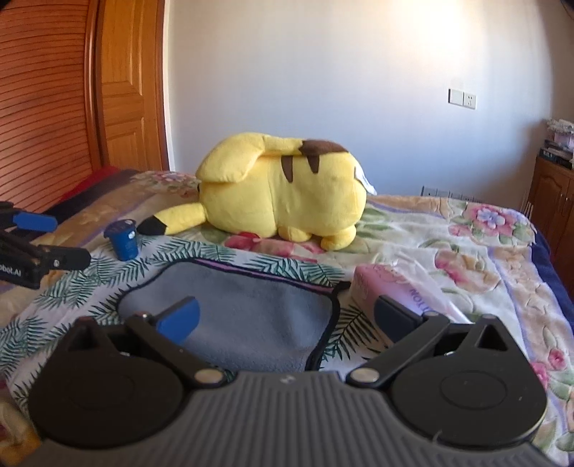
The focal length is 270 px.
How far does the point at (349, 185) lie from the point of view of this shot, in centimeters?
50.0 cm

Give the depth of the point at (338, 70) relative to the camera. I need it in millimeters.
1222 mm

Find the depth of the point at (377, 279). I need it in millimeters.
333 mm

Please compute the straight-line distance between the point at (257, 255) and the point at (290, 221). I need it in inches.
4.5 in

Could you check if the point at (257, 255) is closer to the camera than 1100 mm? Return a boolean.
True

